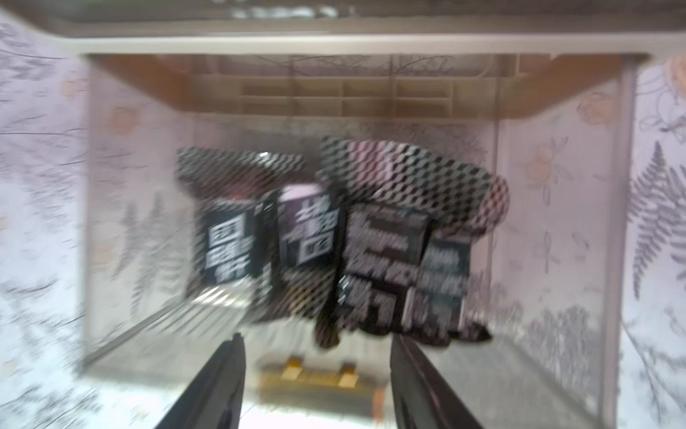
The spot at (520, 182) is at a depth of 0.171 m.
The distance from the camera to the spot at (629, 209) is 0.170 m.
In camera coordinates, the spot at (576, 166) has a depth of 0.171 m.
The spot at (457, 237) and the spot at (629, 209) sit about 0.107 m from each other.
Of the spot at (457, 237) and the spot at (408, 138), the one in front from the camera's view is the spot at (457, 237).
